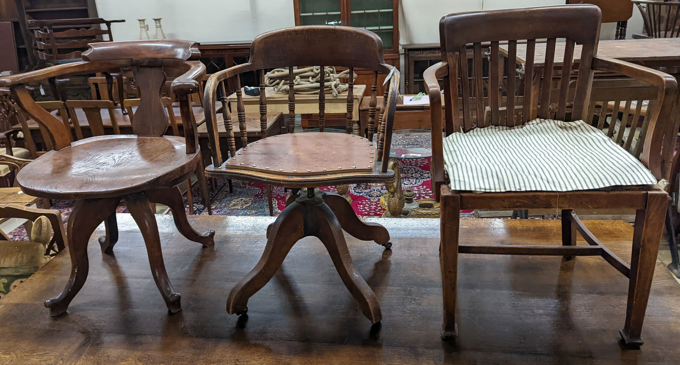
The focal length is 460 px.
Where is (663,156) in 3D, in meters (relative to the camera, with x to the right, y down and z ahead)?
(0.78, -0.06, 1.12)

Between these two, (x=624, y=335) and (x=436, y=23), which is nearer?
(x=624, y=335)

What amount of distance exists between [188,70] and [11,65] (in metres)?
4.81

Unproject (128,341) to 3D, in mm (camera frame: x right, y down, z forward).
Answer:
(-622, 469, 1358)

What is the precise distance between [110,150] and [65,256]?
22.0 inches

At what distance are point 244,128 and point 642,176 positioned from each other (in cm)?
112

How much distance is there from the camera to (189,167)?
144 cm

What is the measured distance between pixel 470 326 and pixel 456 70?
832 mm

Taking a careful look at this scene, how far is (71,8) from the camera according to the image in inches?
213

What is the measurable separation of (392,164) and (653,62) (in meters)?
1.35

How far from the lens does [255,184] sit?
12.9ft

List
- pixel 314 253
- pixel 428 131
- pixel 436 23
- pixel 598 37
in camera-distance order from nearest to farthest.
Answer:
1. pixel 598 37
2. pixel 314 253
3. pixel 428 131
4. pixel 436 23

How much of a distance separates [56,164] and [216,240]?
666 millimetres

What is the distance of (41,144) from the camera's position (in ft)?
12.2

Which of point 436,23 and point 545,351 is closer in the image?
point 545,351

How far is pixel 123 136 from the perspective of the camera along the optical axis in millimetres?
1752

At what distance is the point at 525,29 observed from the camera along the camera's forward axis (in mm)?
1537

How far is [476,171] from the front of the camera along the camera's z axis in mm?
1227

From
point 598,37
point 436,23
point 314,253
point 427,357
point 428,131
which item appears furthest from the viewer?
point 436,23

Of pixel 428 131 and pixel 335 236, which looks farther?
pixel 428 131

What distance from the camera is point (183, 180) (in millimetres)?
1479

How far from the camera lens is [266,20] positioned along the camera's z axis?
5.50 m

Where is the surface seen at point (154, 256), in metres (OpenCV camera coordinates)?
(-0.58, 0.23, 1.43)
